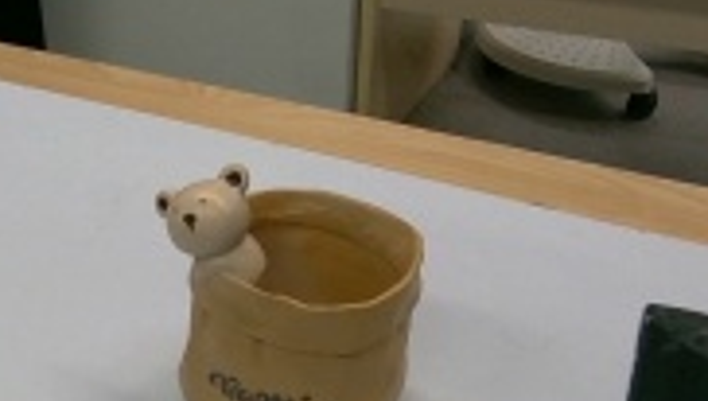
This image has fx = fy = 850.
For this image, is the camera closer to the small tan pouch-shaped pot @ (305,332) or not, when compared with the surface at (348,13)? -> Yep.
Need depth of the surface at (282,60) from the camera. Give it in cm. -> I'd say 169.1 centimetres.
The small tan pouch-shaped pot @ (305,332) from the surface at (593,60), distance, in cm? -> It's about 181.0 centimetres.
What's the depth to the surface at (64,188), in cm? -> Roughly 46.1 centimetres from the viewpoint.
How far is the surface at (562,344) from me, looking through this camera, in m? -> The depth is 0.372 metres.
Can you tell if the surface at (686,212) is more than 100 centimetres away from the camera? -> Nope.
